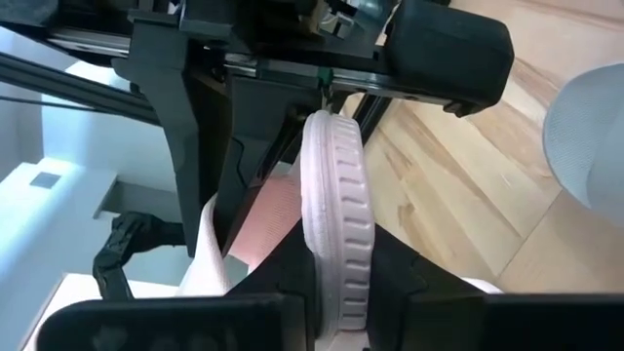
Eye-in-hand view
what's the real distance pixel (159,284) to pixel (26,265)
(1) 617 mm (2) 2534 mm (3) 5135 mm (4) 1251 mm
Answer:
4
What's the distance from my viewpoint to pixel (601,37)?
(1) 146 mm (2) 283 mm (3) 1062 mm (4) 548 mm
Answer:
2
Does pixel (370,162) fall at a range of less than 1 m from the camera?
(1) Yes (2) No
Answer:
1
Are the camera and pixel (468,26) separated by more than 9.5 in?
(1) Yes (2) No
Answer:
2
